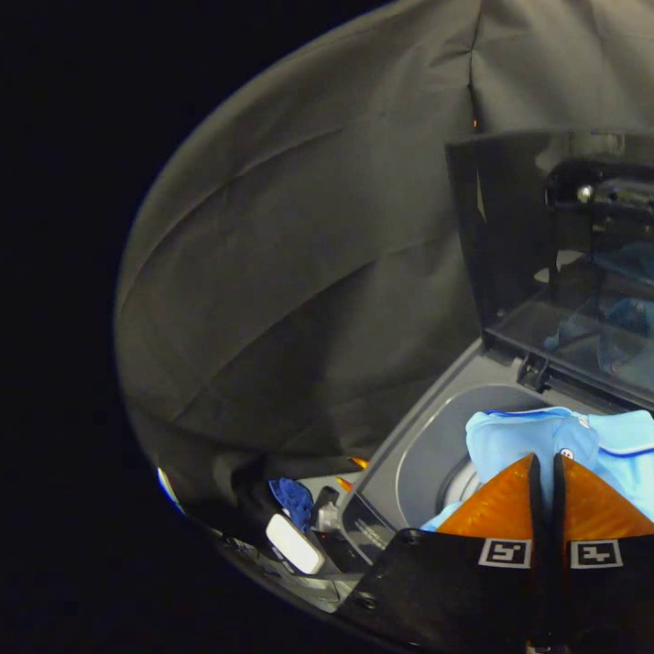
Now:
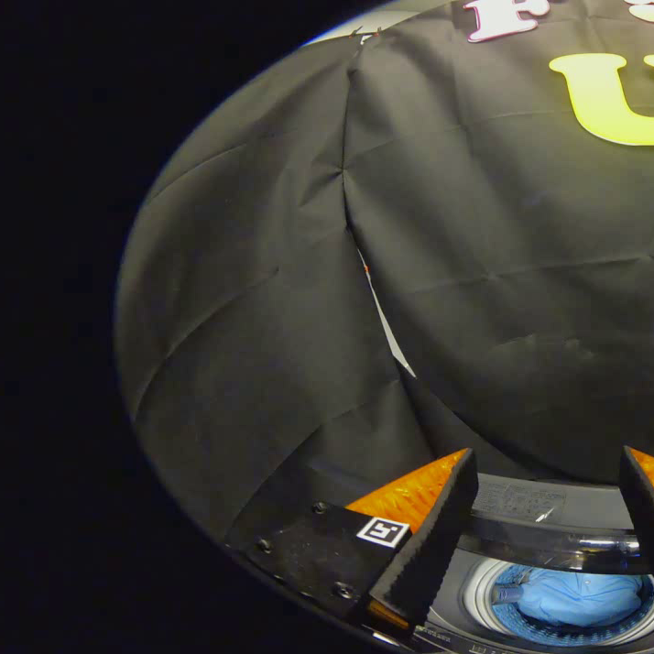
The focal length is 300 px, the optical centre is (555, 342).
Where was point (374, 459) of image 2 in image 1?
[416, 309]
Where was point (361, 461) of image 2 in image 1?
[402, 308]
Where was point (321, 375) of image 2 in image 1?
[395, 208]
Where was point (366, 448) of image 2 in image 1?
[413, 295]
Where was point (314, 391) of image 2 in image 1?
[380, 223]
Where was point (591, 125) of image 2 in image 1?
out of view
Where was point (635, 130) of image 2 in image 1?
out of view
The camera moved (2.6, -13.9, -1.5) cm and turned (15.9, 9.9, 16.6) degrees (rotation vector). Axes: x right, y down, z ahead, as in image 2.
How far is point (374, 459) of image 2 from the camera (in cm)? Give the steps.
Match in image 1: (416, 309)
Lens distortion: too large to triangulate
Depth by eye ≈ 58.9 cm
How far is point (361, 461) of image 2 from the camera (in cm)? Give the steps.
Match in image 1: (402, 308)
Lens distortion: too large to triangulate
Depth by eye ≈ 56.0 cm
